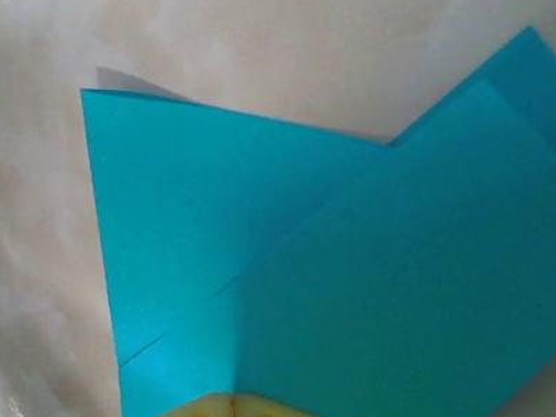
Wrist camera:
What distance is the spot at x=539, y=187 from the camera at?

Roughly 2.0 in

What's the camera's distance to the spot at x=108, y=55?

Roughly 3.4 in

Which of the spot at x=7, y=402 and the spot at x=138, y=257 is the camera farther from?

The spot at x=7, y=402

What's the z-distance of the spot at x=135, y=228 from the camera?

Roughly 3.6 in

The spot at x=257, y=176 is less than 6 in from camera, true? Write 1 for yes and 0 for no.

1

